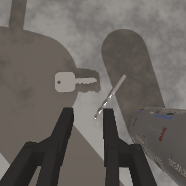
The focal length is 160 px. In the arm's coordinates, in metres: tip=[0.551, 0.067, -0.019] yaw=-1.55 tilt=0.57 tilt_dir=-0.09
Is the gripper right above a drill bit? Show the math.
Drill bit: pixel (111, 95)
Where the gripper would land: (88, 111)
Gap right in the image ~ 0.026 m
Gap up in the image ~ 0.019 m
Image right, in the arm's axes = (cos(yaw), sin(yaw)) = (cos(-1.55), sin(-1.55)) = (0.021, -1.000)
Image up, in the arm's axes = (-sin(yaw), cos(yaw)) = (1.000, 0.021)
Move = gap right * image right + gap up * image up = 0.026 * (0.021, -1.000) + 0.019 * (1.000, 0.021) = (0.020, -0.026) m
New position = tip + move = (0.551, 0.067) + (0.020, -0.026) = (0.571, 0.041) m
Length of the move = sqrt(0.020**2 + (-0.026)**2) = 0.033 m
Lined up (within 0.02 m)? 0.033 >= 0.02, so no
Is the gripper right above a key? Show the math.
Key: pixel (69, 81)
Where the gripper would land: (88, 111)
Gap right in the image ~ -0.023 m
Gap up in the image ~ 0.033 m
Image right, in the arm's axes = (cos(yaw), sin(yaw)) = (cos(-1.55), sin(-1.55)) = (0.021, -1.000)
Image up, in the arm's axes = (-sin(yaw), cos(yaw)) = (1.000, 0.021)
Move = gap right * image right + gap up * image up = -0.023 * (0.021, -1.000) + 0.033 * (1.000, 0.021) = (0.033, 0.024) m
New position = tip + move = (0.551, 0.067) + (0.033, 0.024) = (0.584, 0.091) m
Length of the move = sqrt(0.033**2 + 0.024**2) = 0.041 m
Lined up (within 0.02 m)? 0.041 >= 0.02, so no
